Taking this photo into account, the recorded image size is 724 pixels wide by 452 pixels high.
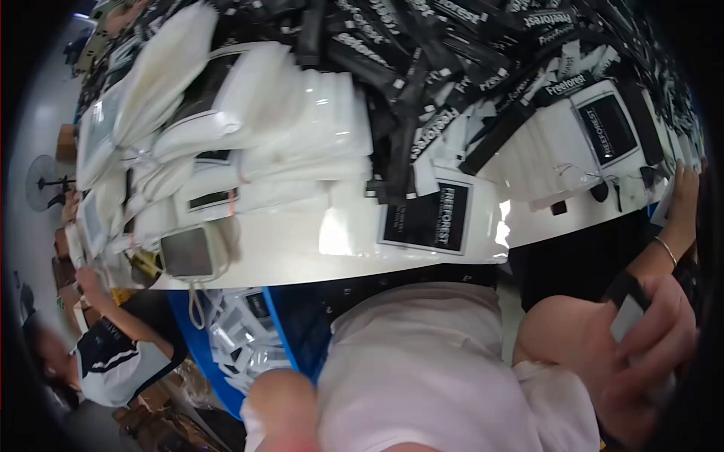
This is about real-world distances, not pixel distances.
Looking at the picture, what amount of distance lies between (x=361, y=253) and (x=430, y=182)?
0.119 meters

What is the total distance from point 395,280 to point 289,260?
0.631 ft

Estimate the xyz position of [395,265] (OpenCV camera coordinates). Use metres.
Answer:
(0.042, 0.049, 0.280)

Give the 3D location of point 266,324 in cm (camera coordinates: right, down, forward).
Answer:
(-25.9, 26.5, 55.1)

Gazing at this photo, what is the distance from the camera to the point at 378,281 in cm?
41.3

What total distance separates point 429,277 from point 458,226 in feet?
0.534

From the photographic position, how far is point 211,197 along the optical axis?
26.2cm

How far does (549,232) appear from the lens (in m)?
0.257

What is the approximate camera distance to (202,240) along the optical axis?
0.855ft

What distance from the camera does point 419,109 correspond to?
211mm

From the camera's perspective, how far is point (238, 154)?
0.674ft

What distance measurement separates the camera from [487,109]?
22.3cm

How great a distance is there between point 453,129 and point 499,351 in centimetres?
34.1

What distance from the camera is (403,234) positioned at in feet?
0.894

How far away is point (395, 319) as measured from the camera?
0.316 metres

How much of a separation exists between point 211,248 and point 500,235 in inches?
15.03

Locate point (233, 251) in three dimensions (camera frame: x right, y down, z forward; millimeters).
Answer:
(-194, 38, 310)
